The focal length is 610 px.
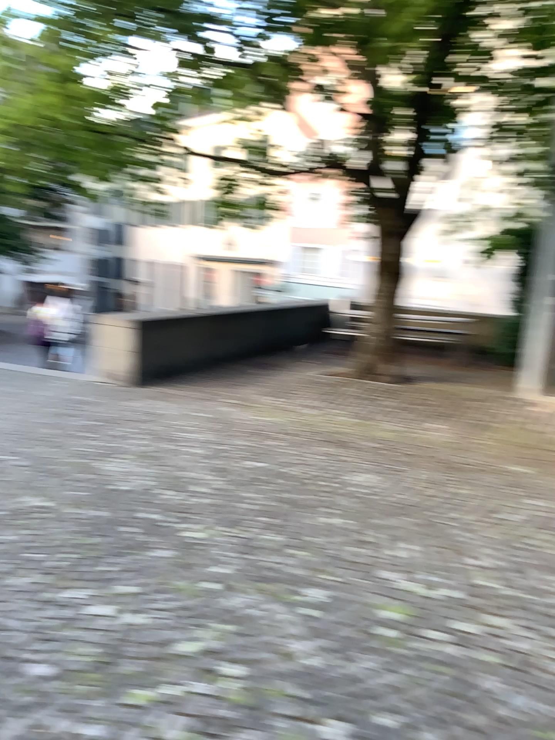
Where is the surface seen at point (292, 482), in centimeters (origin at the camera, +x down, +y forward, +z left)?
(80, 407, -10)

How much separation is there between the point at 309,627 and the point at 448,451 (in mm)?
2930

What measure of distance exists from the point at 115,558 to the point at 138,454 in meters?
1.87

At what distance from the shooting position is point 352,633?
226cm

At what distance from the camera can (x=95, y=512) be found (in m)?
3.46

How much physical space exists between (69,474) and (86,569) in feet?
4.99

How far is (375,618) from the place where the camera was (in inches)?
93.0

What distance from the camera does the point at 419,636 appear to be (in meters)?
2.25

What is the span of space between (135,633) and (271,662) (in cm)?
52

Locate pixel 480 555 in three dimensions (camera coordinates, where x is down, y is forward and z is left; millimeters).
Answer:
(935, 2965, -985)

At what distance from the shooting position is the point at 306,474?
4258 mm

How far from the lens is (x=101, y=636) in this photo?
221cm

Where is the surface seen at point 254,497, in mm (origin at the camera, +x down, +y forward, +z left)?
(835, 3779, 136)

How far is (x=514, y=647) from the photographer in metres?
2.19

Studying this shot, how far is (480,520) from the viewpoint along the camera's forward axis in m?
3.44

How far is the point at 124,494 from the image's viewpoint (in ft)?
12.4

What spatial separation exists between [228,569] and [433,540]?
1081mm
